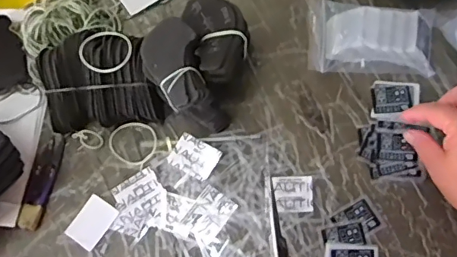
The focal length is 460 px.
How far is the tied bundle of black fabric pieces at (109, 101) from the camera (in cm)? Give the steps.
Edge pixels: (47, 107), (167, 107)
Real span ≈ 12.7 cm
Span in the image = 167 - 47 = 120 px
Depth = focal length · real span / span in the image = 460 · 12.7 / 120 = 48.7 cm
